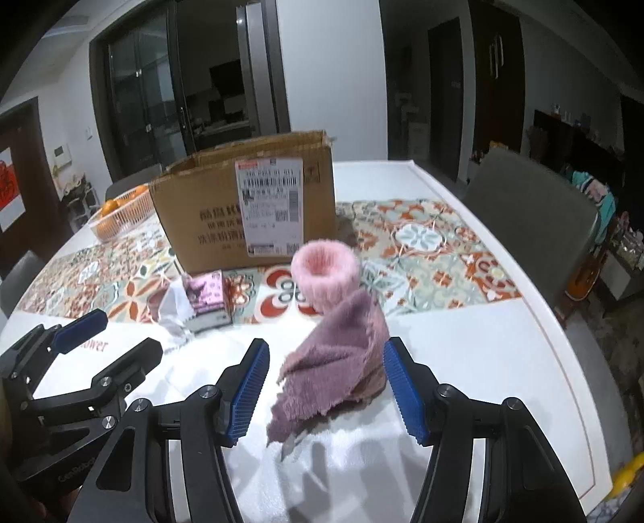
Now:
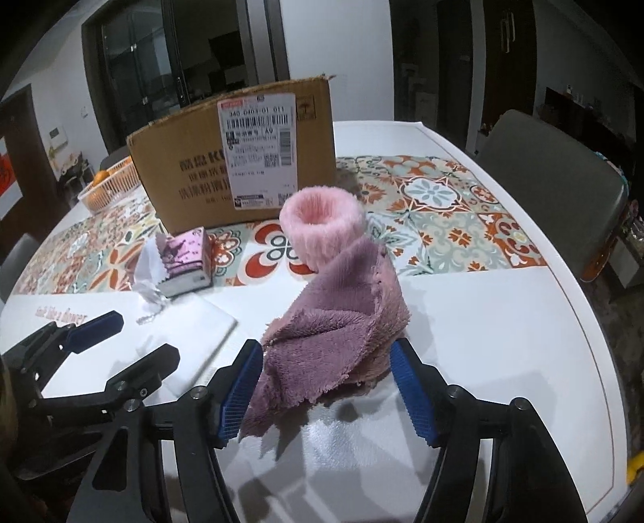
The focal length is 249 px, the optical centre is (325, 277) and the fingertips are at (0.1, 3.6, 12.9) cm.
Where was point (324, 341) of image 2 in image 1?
[331, 368]
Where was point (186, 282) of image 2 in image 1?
[210, 320]
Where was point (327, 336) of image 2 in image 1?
[334, 364]
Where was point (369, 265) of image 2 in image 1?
[364, 312]
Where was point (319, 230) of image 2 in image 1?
[324, 282]
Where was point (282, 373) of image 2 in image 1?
[300, 393]
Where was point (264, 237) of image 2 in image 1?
[275, 281]
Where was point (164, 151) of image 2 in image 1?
[185, 200]
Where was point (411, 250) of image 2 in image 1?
[400, 293]
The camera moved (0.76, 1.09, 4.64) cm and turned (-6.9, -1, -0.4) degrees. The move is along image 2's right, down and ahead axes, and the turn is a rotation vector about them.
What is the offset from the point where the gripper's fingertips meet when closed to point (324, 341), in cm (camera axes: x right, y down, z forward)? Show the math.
In image 1: (331, 368)
Lens distortion: too large to triangulate
Depth ≈ 12.9 cm
Right of the camera = (x - centre x) × depth / focal length = (324 - 325) × 12.9 / 249 = -0.1 cm
Down from the camera = (y - centre y) × depth / focal length = (341 - 277) × 12.9 / 249 = 3.3 cm
Offset = (right, down, depth) - fingertips = (-0.1, 3.3, 12.9) - (0.1, 3.6, 12.9) = (-0.2, -0.3, 0.0) cm
If I closed now, would that point be between the fingertips? yes
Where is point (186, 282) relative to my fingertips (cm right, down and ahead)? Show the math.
In image 1: (210, 320)
Lens distortion: too large to triangulate
Depth ≈ 20.2 cm
Right of the camera ≈ -12.7 cm
Down from the camera ≈ 0.5 cm
Offset = (right, down, depth) - fingertips = (-12.7, 0.5, 20.2) - (0.1, 3.6, 12.9) = (-12.8, -3.1, 7.3) cm
If I closed now, would that point be between the fingertips? no
